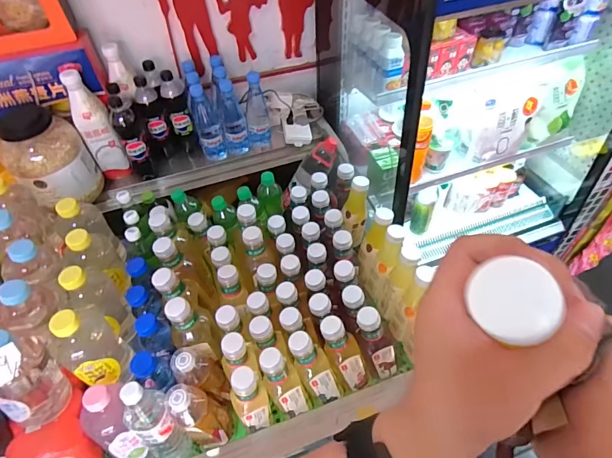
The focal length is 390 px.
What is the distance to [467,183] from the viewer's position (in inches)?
51.60

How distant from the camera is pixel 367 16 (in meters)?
0.962

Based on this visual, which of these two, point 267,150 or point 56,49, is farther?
point 267,150

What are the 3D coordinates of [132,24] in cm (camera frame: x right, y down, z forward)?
(-46.5, -54.6, 103.9)

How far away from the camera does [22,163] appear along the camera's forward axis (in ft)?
2.874

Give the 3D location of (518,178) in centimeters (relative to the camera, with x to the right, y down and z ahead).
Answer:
(75.6, -18.1, 138.5)

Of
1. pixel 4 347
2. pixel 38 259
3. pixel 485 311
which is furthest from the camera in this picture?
pixel 38 259

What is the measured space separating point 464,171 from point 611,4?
625mm

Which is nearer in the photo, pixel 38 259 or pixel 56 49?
pixel 38 259

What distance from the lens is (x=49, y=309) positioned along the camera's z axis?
0.667m

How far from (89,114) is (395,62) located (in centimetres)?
74.1

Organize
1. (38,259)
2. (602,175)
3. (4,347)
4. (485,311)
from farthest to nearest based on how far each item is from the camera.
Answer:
1. (602,175)
2. (38,259)
3. (4,347)
4. (485,311)

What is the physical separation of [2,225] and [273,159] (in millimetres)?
689

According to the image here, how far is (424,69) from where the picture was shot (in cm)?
71.4

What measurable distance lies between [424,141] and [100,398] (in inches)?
36.51

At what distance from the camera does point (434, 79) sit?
100.3cm

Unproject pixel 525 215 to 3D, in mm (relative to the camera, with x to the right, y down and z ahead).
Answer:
(823, -51, 1457)

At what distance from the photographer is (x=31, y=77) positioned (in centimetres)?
90.5

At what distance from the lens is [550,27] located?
109.7cm

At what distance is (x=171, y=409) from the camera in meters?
0.630

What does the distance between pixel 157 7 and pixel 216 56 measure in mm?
191

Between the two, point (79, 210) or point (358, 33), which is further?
point (358, 33)

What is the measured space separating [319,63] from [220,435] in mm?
1043
